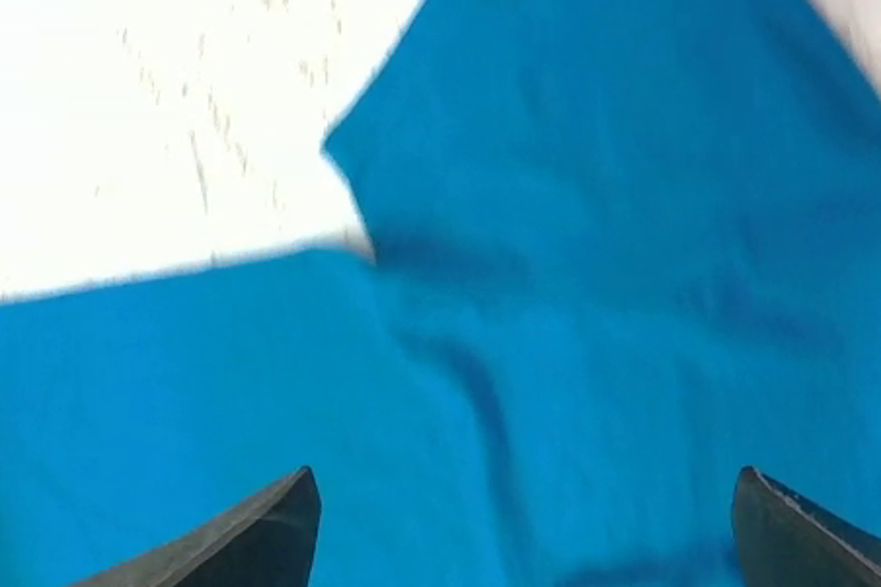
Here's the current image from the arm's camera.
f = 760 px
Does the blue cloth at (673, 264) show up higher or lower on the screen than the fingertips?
higher
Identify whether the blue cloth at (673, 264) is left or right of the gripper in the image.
right
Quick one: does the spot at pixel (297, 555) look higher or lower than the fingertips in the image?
lower
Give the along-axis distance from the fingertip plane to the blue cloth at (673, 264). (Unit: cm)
12.8
